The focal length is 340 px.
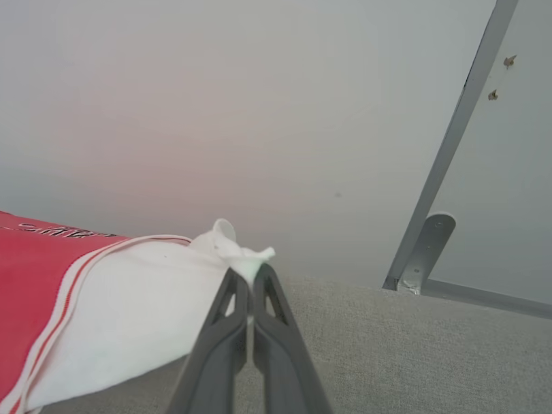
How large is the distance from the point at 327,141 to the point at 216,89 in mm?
144

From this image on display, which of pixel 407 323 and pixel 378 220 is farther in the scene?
pixel 378 220

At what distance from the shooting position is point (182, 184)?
0.496 meters

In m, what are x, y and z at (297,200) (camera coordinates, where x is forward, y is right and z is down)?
(0.483, 0.029, -0.009)

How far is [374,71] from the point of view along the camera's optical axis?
35.2 cm

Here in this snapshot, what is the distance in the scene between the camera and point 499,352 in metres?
0.268

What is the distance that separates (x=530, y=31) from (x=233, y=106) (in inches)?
12.12

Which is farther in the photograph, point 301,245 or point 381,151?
point 301,245

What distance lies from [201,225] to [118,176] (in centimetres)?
15.3

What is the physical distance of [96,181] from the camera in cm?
52.0

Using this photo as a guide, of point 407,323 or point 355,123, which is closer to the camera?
point 407,323

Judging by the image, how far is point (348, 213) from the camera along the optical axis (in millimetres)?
485

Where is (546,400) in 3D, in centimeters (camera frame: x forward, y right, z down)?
(24.2, 19.0, 13.6)

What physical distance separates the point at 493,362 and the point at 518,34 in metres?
0.305

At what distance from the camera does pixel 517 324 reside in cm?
28.9

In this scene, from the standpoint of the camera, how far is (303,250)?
54.7 centimetres

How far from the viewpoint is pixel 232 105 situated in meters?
0.398
